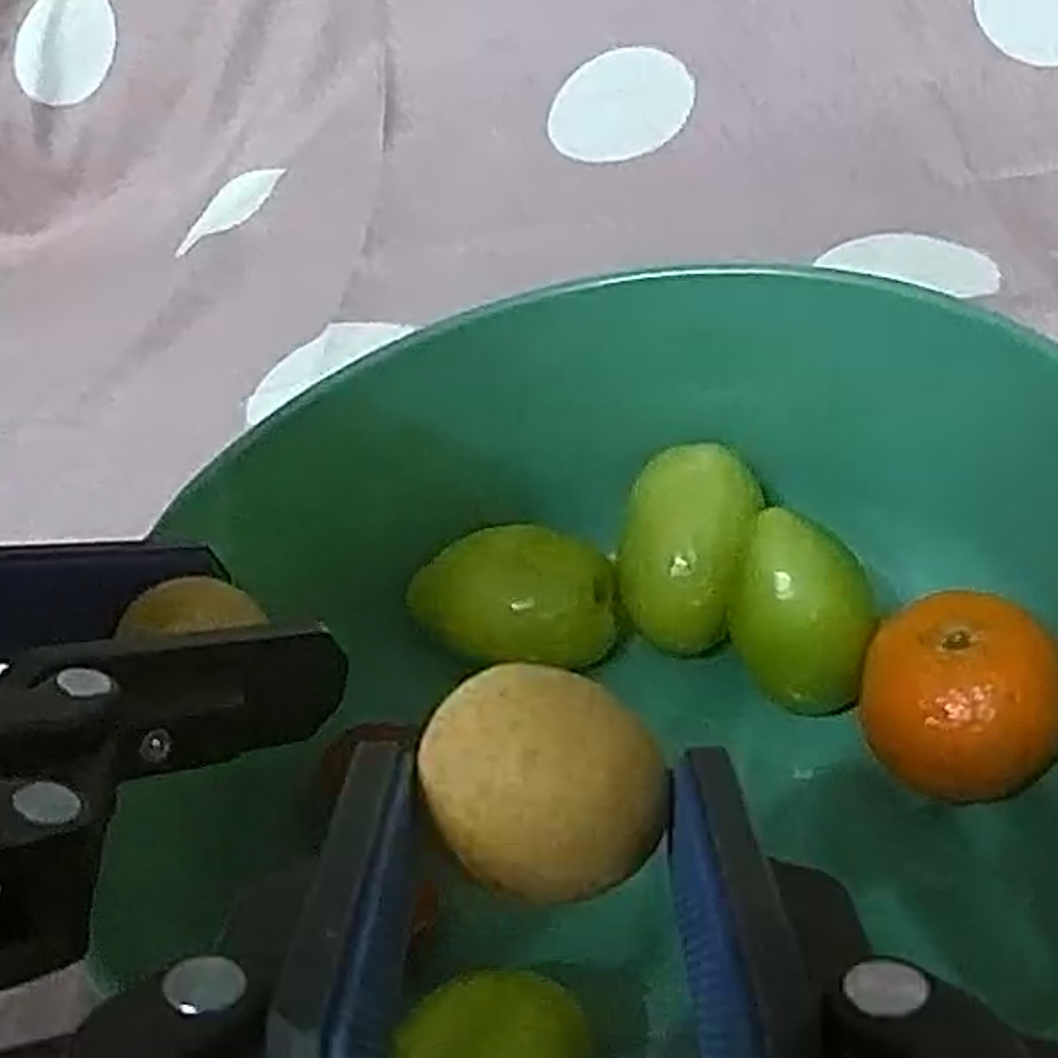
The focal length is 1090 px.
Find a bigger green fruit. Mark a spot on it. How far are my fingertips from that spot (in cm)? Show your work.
Where the fingertips would meet: at (563, 806), depth ~ 12.9 cm
Bigger green fruit: at (690, 504), depth ~ 25.1 cm
Forward = object depth - fingertip depth = 25.1 - 12.9 = 12.2 cm
Right of the fingertips ~ 3.0 cm
Down from the fingertips ~ -3.7 cm
Distance = sqrt(forward**2 + right**2 + down**2) = sqrt(12.2**2 + 3.0**2 + (-3.7)**2) = 13.1 cm
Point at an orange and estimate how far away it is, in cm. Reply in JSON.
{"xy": [968, 680], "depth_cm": 19.6}
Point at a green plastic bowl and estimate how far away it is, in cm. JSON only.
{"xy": [948, 440], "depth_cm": 22.8}
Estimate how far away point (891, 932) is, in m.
0.193
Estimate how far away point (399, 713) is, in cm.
25.6
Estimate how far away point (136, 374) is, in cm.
42.8
